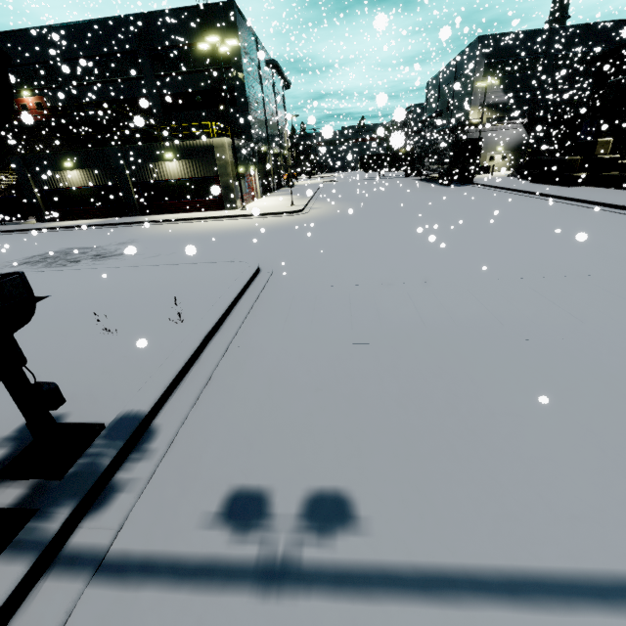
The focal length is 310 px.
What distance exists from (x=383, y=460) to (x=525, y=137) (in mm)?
49507

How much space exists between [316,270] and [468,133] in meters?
43.7

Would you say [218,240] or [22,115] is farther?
[218,240]

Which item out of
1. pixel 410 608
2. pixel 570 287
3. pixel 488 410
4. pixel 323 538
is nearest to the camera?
pixel 410 608

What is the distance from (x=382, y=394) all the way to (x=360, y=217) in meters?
15.3

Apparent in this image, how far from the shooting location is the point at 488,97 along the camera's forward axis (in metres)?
39.7

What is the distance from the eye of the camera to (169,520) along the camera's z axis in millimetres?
3006

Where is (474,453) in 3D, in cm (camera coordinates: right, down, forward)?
(177, 153, 341)

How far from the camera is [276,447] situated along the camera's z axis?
12.1 feet

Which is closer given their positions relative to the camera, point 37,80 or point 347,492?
point 347,492

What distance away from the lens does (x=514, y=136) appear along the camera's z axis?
41.2 metres

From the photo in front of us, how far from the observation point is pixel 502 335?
557 cm

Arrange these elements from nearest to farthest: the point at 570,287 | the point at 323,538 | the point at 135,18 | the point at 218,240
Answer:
1. the point at 323,538
2. the point at 570,287
3. the point at 218,240
4. the point at 135,18

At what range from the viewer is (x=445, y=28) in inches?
169

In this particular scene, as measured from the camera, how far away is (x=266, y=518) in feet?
9.67

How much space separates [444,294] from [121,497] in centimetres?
692

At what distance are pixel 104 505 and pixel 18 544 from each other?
2.06ft

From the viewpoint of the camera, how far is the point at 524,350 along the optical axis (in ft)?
16.7

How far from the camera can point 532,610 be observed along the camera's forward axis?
224cm

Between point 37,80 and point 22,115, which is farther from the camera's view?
point 37,80

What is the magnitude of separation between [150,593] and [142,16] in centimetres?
3792

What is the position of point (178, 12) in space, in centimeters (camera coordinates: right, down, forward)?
(-1104, -2468, 2569)

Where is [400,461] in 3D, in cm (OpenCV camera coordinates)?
(95, 161, 341)
